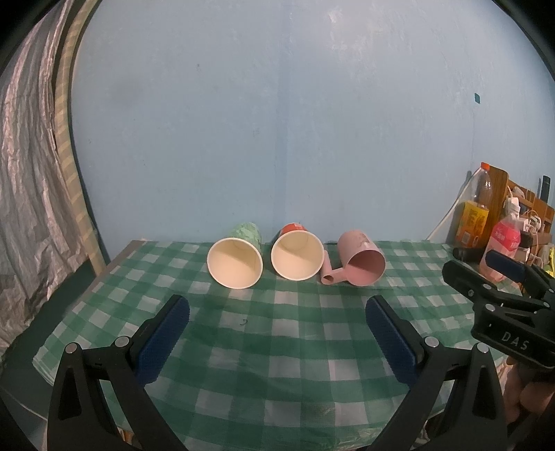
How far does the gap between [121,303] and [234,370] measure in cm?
21.4

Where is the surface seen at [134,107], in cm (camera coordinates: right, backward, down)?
(-30.5, -32.6, -27.4)

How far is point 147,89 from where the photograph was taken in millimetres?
312

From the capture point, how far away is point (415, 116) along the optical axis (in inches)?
13.87

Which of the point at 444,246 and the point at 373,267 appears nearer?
the point at 373,267

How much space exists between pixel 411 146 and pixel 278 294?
0.429 m

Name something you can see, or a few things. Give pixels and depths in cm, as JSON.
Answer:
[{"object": "red paper cup", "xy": [296, 255], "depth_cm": 39.2}, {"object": "pink plastic mug", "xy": [361, 267], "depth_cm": 35.9}, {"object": "green checked table", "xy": [278, 340], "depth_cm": 24.1}, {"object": "green paper cup", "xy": [236, 260], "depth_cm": 37.2}]

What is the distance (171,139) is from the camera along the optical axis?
1.208 ft

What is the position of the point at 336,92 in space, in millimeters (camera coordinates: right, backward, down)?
(121, -341, -279)

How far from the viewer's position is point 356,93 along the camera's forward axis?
0.340 metres

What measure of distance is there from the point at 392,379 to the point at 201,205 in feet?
1.484

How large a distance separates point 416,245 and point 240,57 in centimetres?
60.2

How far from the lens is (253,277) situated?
33.4cm

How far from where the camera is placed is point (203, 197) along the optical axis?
42.6cm

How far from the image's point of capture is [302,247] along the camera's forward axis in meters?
0.376

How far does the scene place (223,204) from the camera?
0.434m

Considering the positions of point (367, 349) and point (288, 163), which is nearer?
point (367, 349)

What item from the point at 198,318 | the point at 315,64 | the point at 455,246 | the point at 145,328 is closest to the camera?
the point at 145,328
